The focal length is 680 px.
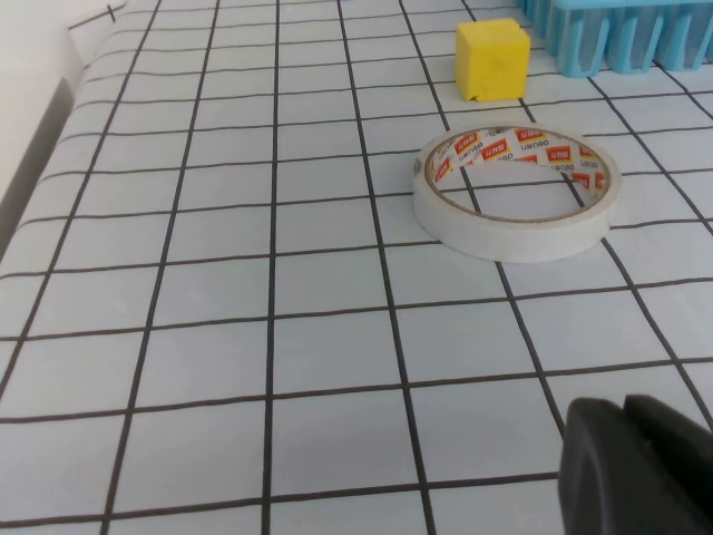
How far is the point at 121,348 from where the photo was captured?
0.884ft

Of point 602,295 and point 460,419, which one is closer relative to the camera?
point 460,419

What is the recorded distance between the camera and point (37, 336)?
277 mm

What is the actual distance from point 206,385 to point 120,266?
3.48 inches

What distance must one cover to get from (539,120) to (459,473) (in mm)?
249

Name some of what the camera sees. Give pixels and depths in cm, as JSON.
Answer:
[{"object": "tape roll", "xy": [515, 190], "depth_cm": 34.5}]

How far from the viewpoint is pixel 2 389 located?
0.838 feet

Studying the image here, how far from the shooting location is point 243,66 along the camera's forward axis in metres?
0.481

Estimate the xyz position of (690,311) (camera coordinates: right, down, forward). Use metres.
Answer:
(0.132, 0.015, 0.272)

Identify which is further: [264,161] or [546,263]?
[264,161]

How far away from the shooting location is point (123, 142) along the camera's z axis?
400mm

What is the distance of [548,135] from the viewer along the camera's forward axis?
13.86 inches

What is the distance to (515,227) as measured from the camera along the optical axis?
290 mm

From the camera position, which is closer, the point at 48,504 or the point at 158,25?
the point at 48,504

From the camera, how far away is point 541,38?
0.495 meters

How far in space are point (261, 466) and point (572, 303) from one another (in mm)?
141

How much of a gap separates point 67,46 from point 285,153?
1.207ft

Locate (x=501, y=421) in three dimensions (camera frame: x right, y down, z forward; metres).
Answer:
(0.049, 0.051, 0.235)
